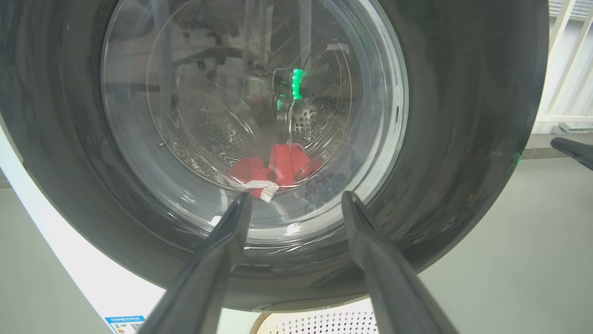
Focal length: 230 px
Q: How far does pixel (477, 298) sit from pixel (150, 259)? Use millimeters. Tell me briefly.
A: The distance separating pixel (150, 259) and pixel (477, 298) is roughly 675 millimeters.
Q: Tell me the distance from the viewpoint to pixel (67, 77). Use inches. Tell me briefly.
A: From the viewpoint of this photo, pixel (67, 77) is 7.9 inches away.
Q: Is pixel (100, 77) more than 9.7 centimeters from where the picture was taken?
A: Yes
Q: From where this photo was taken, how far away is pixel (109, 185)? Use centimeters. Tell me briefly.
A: In this image, the depth of pixel (109, 185) is roughly 24.8 centimeters.
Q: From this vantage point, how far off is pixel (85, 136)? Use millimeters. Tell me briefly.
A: The estimated depth of pixel (85, 136) from the camera is 227 millimeters.
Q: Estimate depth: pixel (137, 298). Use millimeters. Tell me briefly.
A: The z-distance from the camera to pixel (137, 298) is 350 millimeters.
